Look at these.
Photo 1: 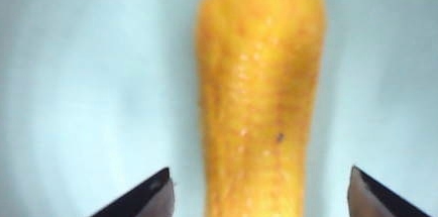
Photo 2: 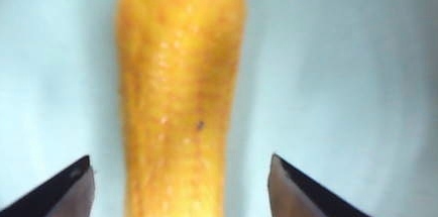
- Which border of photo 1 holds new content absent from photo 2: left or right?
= left
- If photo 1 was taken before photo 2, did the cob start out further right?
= yes
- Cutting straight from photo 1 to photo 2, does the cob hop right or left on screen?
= left
